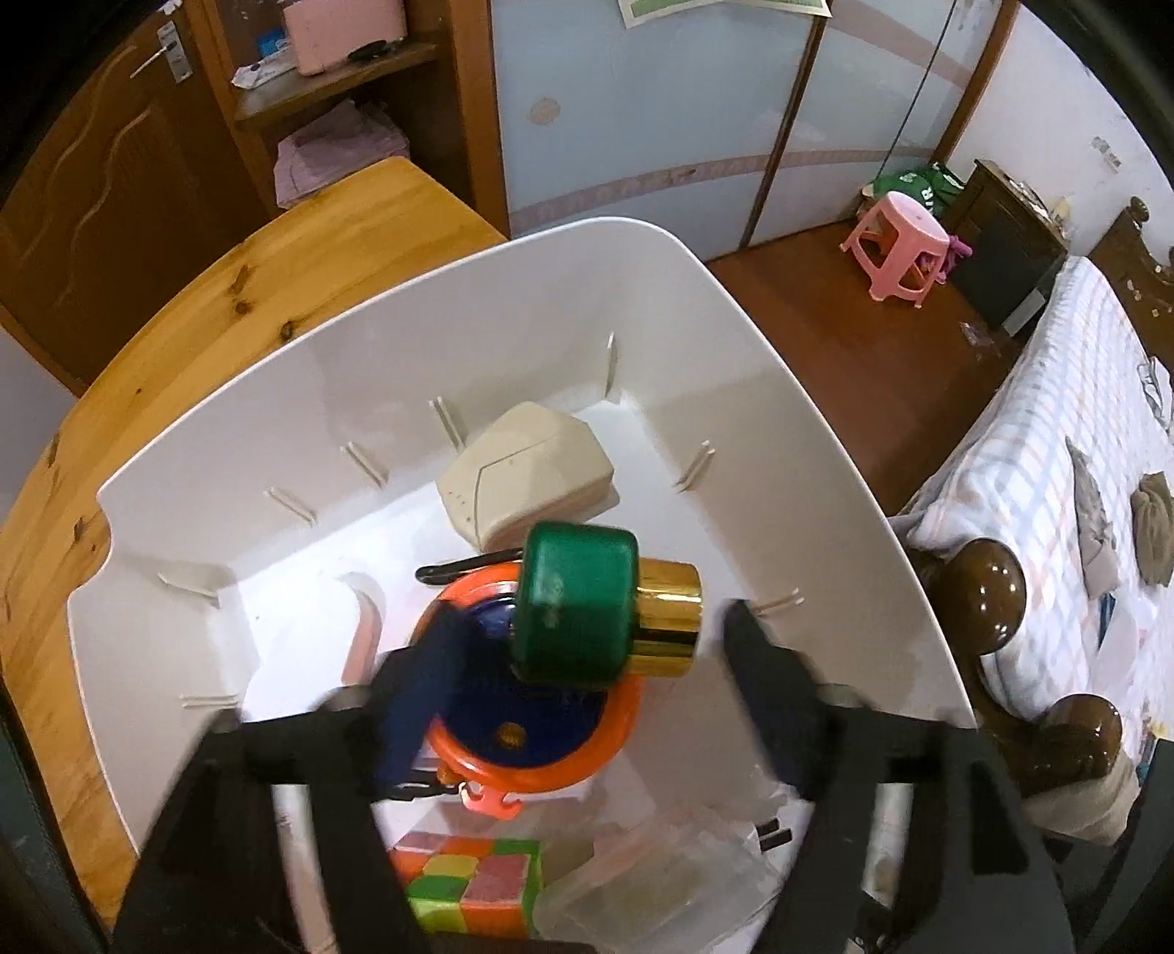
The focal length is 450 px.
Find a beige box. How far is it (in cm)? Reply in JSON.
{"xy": [525, 478], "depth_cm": 15.6}
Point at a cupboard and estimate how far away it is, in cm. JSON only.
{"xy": [660, 110], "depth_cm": 59.7}
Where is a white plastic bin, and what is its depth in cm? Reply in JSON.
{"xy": [734, 353], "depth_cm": 11.7}
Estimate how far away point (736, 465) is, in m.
0.143
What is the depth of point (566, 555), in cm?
9.9
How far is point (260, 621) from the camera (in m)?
0.155
